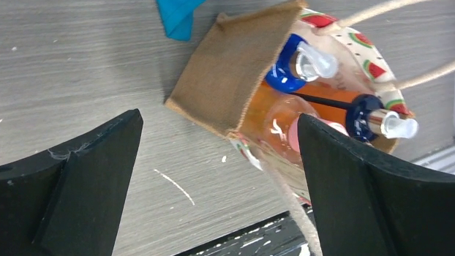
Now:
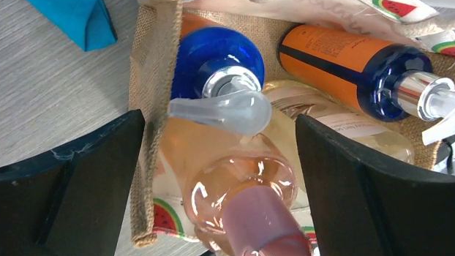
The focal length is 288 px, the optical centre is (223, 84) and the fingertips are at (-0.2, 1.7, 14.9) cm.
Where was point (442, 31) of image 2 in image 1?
[395, 90]
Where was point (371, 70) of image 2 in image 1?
[355, 103]
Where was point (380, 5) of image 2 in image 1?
[366, 67]
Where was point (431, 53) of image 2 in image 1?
[385, 107]
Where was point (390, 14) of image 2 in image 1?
[369, 75]
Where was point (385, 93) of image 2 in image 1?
[361, 118]
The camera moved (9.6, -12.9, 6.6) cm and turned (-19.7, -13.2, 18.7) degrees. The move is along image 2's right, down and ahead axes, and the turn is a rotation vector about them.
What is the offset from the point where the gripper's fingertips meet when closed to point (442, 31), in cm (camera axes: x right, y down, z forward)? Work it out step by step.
Match in image 1: (395, 90)
Lens distortion: small
Corrected for the turn = (395, 90) rotated by (19.7, 13.2, -18.7) degrees = (498, -109)
Shift in y = -109 − 31 = -140 px
Pixels from centre = -109 − 84 = -193 px
Depth = (focal length × move down − pixels from centre × move ahead) / shift = (288 × (-12.9) − (-193) × 6.6) / (-140) = (-3715.2 − (-1273.8)) / (-140) = -2441.4 / (-140) = 17.4 cm
Right of the camera ≈ 13.5 cm
Down from the camera ≈ -3.3 cm
From the fingertips = (right, down, depth) − fingertips = (13.5, -3.3, 17.4) − (-0.2, 1.7, 14.9) = (13.7, -5.0, 2.5) cm
Would closing now pinch that exact spot? no
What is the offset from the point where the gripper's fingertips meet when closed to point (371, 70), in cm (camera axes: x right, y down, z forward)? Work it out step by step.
Match in image 1: (355, 103)
Lens distortion: small
Corrected for the turn = (355, 103) rotated by (19.7, 13.2, -18.7) degrees = (440, -69)
Shift in y = -69 − 70 = -139 px
Pixels from centre = -69 − 84 = -153 px
Depth = (focal length × move down − pixels from centre × move ahead) / shift = (288 × (-12.9) − (-153) × 6.6) / (-139) = (-3715.2 − (-1009.8)) / (-139) = -2705.4 / (-139) = 19.5 cm
Right of the camera = (x − centre x) × depth / focal length = (371 − 223) × 19.5 / 288 = 10.0 cm
Down from the camera = (y − centre y) × depth / focal length = (70 − 84) × 19.5 / 288 = -0.9 cm
From the fingertips = (right, down, depth) − fingertips = (10.0, -0.9, 19.5) − (-0.2, 1.7, 14.9) = (10.2, -2.6, 4.6) cm
Would closing now pinch that exact spot? no
